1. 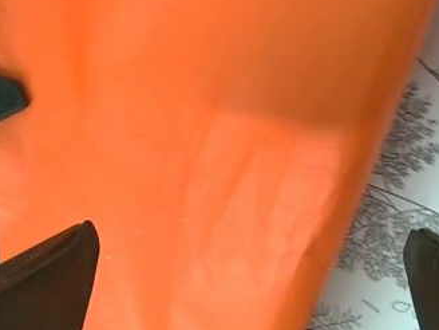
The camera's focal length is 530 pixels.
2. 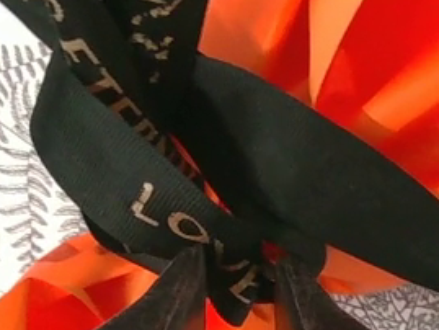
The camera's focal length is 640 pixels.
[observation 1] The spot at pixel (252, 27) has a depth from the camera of 161 millimetres.
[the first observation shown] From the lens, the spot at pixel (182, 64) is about 185 millimetres away.
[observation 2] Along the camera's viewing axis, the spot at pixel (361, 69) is 194 millimetres out.
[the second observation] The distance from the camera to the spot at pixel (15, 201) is 252 millimetres.
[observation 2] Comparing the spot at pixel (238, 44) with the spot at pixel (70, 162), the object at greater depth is the spot at pixel (238, 44).
